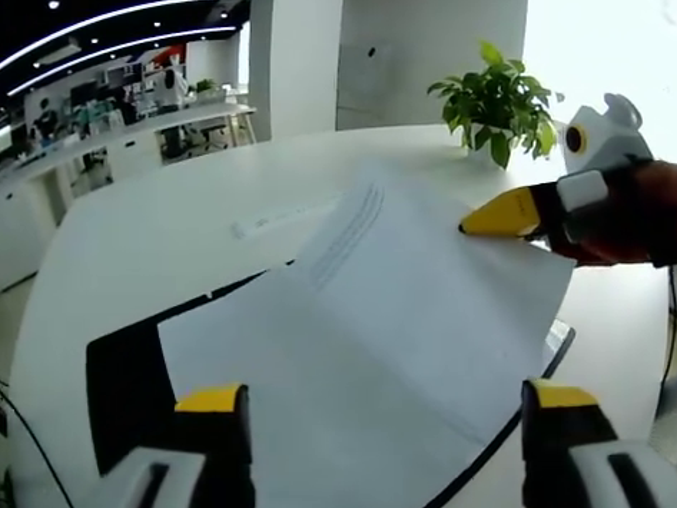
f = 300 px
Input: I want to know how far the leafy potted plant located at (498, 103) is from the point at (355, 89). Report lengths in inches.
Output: 117.6 in.
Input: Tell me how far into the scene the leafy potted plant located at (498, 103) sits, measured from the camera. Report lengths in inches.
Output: 25.6 in.
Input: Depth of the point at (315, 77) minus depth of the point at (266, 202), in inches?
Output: 79.4 in.
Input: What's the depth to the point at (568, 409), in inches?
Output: 2.6 in.
